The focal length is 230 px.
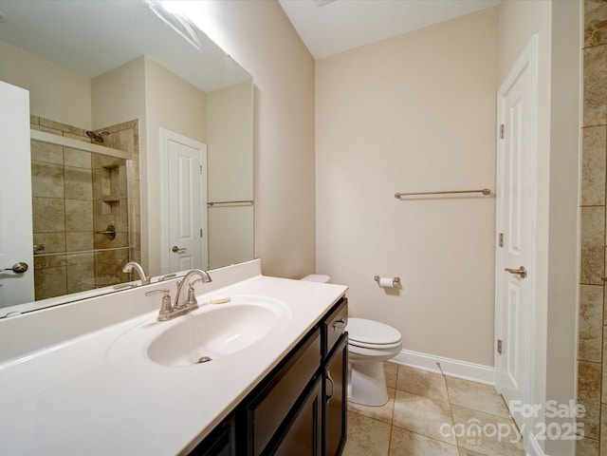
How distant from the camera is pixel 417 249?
182 cm

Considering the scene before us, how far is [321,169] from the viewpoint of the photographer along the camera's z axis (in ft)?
7.02

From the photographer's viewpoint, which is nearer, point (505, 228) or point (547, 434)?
point (547, 434)

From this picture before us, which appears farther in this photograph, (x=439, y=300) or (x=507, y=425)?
(x=439, y=300)

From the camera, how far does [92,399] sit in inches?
16.5

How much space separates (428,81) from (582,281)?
1557 millimetres

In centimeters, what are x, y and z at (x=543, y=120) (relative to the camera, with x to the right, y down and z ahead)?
(105, -47, 102)

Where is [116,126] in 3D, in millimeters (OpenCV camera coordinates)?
(-605, -326, 753)

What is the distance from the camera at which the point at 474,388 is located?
5.26ft

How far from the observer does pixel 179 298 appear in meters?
0.88

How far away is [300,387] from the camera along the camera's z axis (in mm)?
689

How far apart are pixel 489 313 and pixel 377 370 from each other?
0.91 metres

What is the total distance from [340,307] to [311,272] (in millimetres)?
1081

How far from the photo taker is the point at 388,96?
6.15ft

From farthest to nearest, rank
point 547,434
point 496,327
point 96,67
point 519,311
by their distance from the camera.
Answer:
point 496,327, point 519,311, point 547,434, point 96,67

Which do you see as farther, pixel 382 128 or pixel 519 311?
pixel 382 128

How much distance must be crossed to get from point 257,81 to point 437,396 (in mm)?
2293

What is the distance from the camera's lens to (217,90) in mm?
1146

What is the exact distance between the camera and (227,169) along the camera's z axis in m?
1.20

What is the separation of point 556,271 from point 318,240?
1510 mm

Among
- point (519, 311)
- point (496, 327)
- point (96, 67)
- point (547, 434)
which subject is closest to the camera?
point (96, 67)

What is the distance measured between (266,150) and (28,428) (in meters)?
1.40

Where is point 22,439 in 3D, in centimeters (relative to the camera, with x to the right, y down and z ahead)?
(-40, 30, 34)
